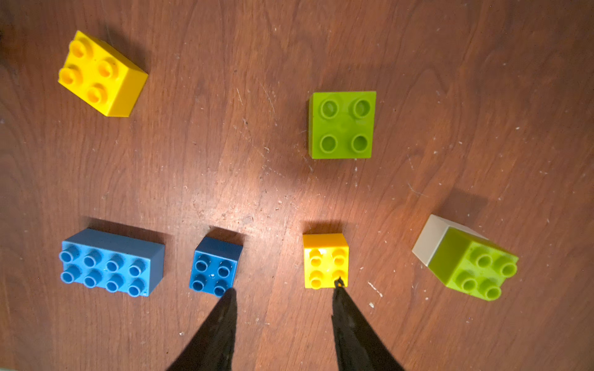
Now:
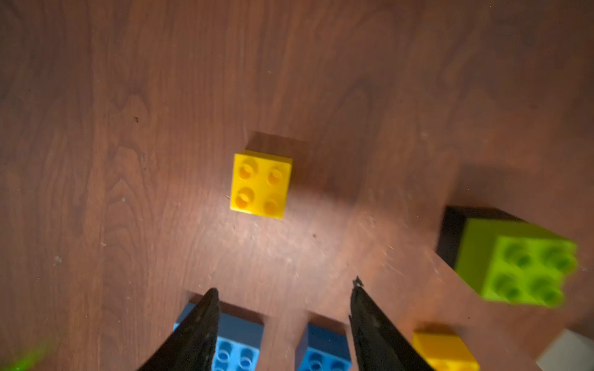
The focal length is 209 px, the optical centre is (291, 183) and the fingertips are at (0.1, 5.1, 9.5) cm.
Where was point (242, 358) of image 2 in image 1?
[131, 266]
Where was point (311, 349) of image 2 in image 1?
[199, 252]
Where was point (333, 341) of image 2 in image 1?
[225, 250]
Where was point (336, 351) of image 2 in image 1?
[224, 255]
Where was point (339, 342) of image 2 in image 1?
[231, 251]
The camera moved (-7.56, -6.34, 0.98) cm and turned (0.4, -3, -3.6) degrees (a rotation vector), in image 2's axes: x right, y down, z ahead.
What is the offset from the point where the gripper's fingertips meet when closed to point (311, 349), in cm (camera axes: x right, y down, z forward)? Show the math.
Same point in image 1: (199, 252)
Lens distortion: small
Without the rotation = (199, 252) rotated by (-0.4, 3, 3.6) degrees = (208, 247)
Parallax in x = 208 − 311 = -103 px
Pixels from centre = 208 − 291 = -83 px
Depth = (focal length × move right − pixels from centre × move ahead) ÷ parallax = (209 × (-7.56) − (-83) × 0.98) ÷ (-103) = (-1580.04 − (-81.34)) ÷ (-103) = -1498.7 ÷ (-103) = 14.6 cm
Right of the camera ≈ 1.4 cm
Down from the camera ≈ 10.8 cm
From the fingertips = (right, down, depth) − fingertips = (1.4, 10.8, 14.6) − (0.1, 5.1, 9.5) = (1.3, 5.7, 5.1) cm
Between the fingers? no
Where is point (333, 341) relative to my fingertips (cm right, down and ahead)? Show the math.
Same point in image 1: (225, 250)
Lens distortion: small
Without the rotation = (225, 250) rotated by (-0.4, 3, 3.6) degrees = (233, 247)
Parallax in x = 233 − 333 = -100 px
Pixels from centre = 233 − 291 = -58 px
Depth = (focal length × move right − pixels from centre × move ahead) ÷ parallax = (209 × (-7.56) − (-58) × 0.98) ÷ (-100) = (-1580.04 − (-56.84)) ÷ (-100) = -1523.2 ÷ (-100) = 15.2 cm
Right of the camera ≈ 3.1 cm
Down from the camera ≈ 10.8 cm
From the fingertips = (right, down, depth) − fingertips = (3.1, 10.8, 15.2) − (0.1, 5.1, 9.5) = (3.0, 5.7, 5.7) cm
Between the fingers? no
